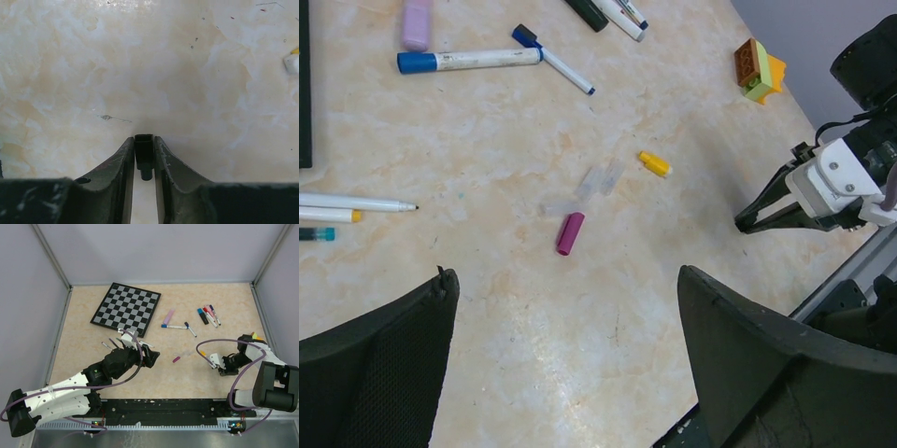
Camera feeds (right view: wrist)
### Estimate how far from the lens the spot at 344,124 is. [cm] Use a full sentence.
The spot at 344,124 sits 30.6 centimetres from the camera.

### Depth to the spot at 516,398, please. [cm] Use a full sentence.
Seen from the camera, the spot at 516,398 lies at a depth of 29.9 centimetres.

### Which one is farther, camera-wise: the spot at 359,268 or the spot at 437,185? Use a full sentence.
Ranking the spot at 359,268 and the spot at 437,185 by depth, the farther comes out as the spot at 437,185.

